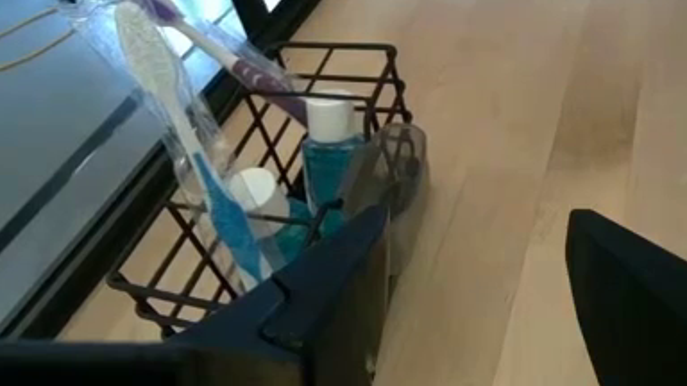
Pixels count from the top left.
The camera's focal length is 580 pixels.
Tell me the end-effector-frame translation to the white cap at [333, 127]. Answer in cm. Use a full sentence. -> The hand-frame displacement from the fingertips to the white cap at [333, 127] is 5.4 cm left, 3.8 cm down and 16.4 cm forward.
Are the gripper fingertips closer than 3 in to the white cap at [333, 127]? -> no
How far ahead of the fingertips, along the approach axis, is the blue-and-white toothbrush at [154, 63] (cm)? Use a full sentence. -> To be level with the blue-and-white toothbrush at [154, 63], the gripper must still advance 8.8 cm.
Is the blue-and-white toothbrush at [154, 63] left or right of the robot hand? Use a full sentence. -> Relative to the end effector, the blue-and-white toothbrush at [154, 63] falls on the left.
